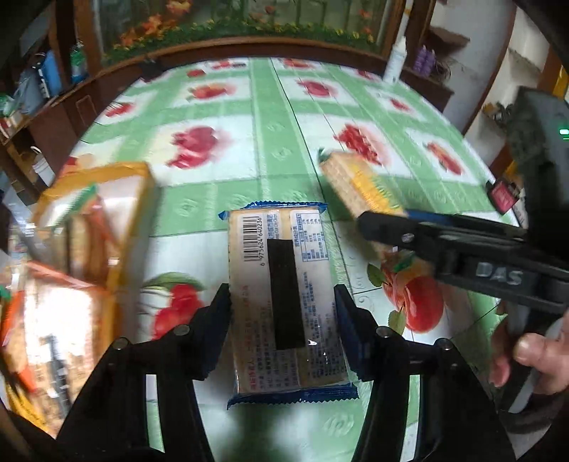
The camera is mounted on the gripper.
How far does the surface at (338, 145) lie from the point of view of this shot, in cm?
Answer: ~25.1cm
Length of the straight line joining the surface at (294, 69) and the surface at (338, 145), in cm?
Answer: ~33.2cm
Nearer to camera: the surface at (285, 355), or the surface at (294, 69)?
Answer: The surface at (285, 355)
what depth is the surface at (456, 130) at
In cm, please.
Answer: ~37.4cm
Out of the surface at (264, 210) and the surface at (197, 57), which one is the farther away?
Answer: The surface at (197, 57)
What is the distance between the camera and the surface at (439, 90), in cm?
Answer: ~95.4cm
Next, the distance between the surface at (197, 57) and the surface at (264, 210). In cm, please.
Answer: ~121.7cm
